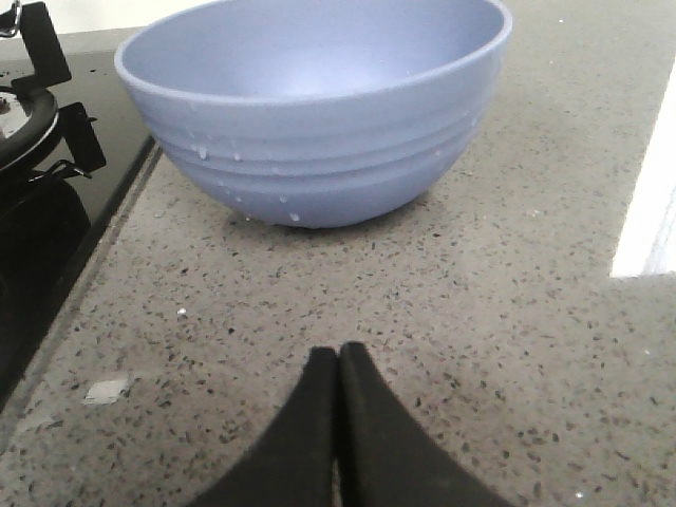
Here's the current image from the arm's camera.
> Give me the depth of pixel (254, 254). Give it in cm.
It's 21 cm away.
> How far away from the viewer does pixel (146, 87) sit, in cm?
Maybe 16 cm.
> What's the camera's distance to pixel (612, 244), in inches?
Somewhere near 8 in.
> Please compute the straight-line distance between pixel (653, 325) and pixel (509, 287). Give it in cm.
Around 4 cm.
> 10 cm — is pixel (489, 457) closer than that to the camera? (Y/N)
N.
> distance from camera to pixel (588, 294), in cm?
Estimated at 18 cm.
